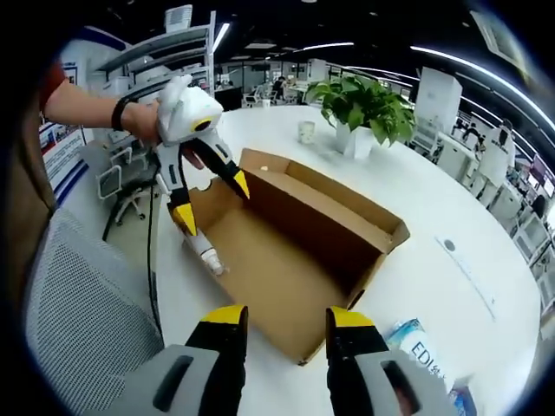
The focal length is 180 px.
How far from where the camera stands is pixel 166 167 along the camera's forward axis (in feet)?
0.615

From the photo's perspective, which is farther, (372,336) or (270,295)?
(270,295)

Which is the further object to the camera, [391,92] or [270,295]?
[391,92]

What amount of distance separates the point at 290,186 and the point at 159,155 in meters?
0.231

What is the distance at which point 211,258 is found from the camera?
0.254 meters

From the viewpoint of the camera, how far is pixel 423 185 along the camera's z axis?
1.712 feet

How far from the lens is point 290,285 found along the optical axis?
0.256 m

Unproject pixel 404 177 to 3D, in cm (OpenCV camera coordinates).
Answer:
(41.8, -16.5, 54.4)

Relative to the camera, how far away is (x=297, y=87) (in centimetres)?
409.6

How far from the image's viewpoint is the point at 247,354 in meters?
0.183

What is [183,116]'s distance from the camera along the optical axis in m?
0.149

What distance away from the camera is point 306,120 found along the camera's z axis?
39.40 inches

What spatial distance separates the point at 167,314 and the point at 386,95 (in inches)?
29.61

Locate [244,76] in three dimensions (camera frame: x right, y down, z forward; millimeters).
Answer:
(-1279, -4362, 4045)

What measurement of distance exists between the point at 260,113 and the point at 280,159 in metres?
0.980

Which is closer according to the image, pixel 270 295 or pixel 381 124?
pixel 270 295

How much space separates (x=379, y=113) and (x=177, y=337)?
717 millimetres

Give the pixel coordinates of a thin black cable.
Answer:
(148, 251)

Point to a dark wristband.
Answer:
(118, 113)
